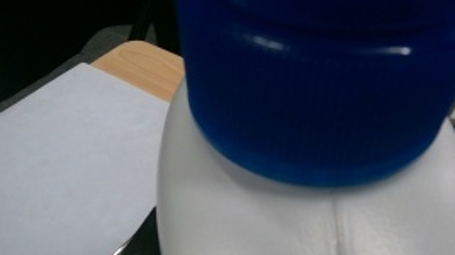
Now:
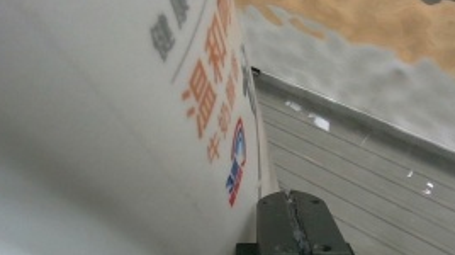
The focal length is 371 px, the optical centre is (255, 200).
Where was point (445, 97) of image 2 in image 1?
hidden
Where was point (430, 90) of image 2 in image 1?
hidden
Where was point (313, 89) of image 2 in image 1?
hidden
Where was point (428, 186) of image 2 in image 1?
out of view
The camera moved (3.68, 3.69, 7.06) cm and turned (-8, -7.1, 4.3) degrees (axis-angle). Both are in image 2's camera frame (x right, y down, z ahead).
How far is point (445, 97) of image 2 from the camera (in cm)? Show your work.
Match in image 1: hidden, so can't triangulate
Depth ≈ 15.8 cm
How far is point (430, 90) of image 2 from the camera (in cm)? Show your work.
Match in image 1: hidden, so can't triangulate
Depth ≈ 16.0 cm
